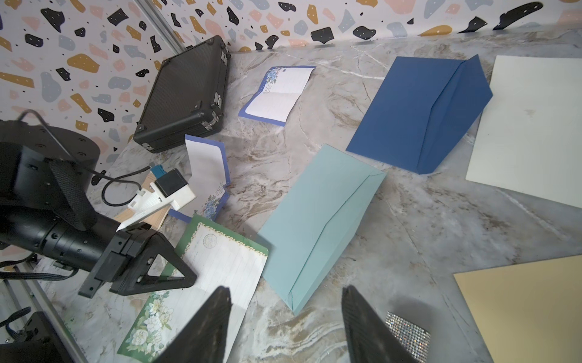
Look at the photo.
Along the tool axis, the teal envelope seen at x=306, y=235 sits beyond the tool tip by 17.2 centimetres.
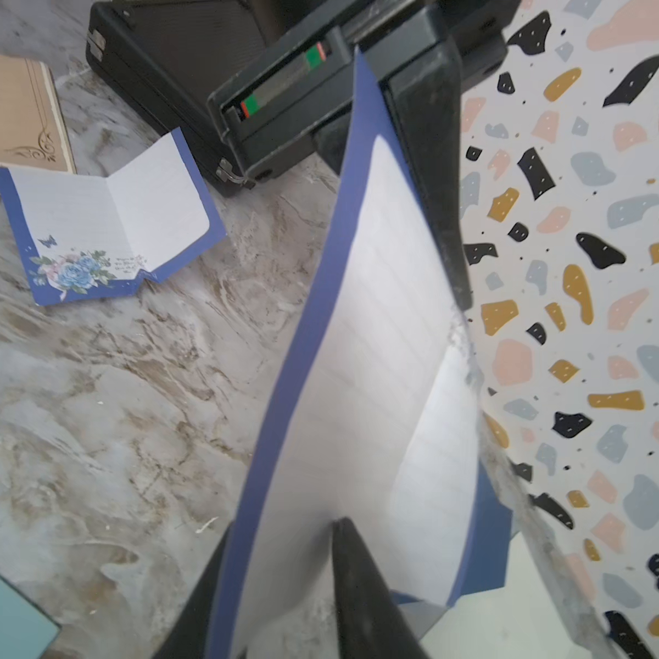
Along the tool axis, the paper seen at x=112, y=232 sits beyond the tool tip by 26.3 centimetres.
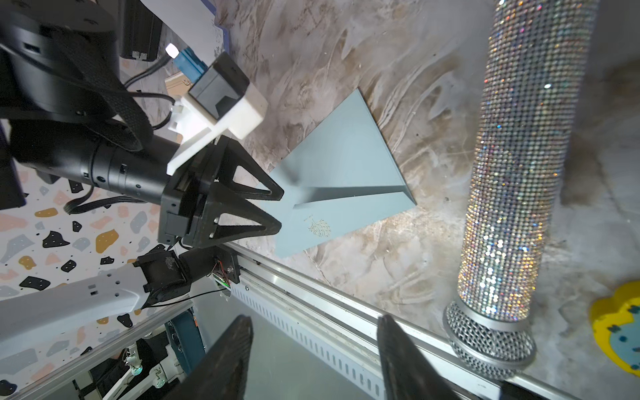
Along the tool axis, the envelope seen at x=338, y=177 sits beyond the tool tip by 16.2 centimetres.
